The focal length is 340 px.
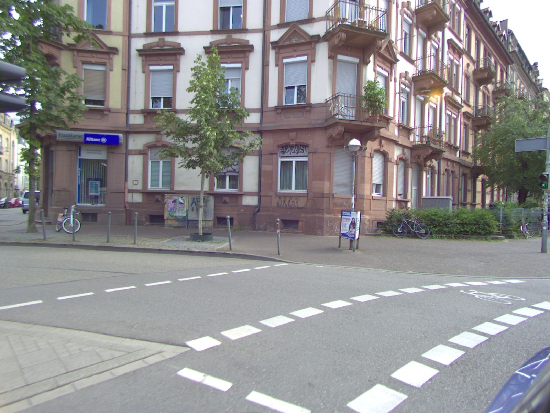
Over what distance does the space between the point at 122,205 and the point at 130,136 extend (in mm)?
3267

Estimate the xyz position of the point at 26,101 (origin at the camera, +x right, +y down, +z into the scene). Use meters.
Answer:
(-2.40, -0.97, 3.13)

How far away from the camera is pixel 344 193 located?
14945mm

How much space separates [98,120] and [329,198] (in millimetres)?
11397

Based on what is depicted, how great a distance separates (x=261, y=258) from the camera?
9.41 m

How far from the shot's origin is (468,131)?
2707cm

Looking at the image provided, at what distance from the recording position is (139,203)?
16164mm

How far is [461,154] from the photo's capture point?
24888 millimetres

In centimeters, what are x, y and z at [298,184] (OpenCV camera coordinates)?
(104, -94, 1552)

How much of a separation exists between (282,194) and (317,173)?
70.8 inches

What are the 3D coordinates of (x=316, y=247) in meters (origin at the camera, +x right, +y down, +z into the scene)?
(1.33, 1.28, 11.17)

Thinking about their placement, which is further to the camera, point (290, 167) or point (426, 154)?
point (426, 154)

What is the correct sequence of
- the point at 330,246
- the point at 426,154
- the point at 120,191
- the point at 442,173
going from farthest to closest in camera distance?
1. the point at 442,173
2. the point at 426,154
3. the point at 120,191
4. the point at 330,246

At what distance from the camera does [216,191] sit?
1576cm

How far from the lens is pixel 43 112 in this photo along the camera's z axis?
12.8 metres

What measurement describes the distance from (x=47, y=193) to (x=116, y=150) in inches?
171

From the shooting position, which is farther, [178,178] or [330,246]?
[178,178]

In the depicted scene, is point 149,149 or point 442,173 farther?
point 442,173

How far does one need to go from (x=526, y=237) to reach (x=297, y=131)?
491 inches

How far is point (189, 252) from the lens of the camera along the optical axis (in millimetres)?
9692

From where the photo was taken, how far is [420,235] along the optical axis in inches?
618

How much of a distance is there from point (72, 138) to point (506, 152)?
2541 cm

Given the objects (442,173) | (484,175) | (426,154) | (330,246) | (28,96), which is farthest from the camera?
(484,175)
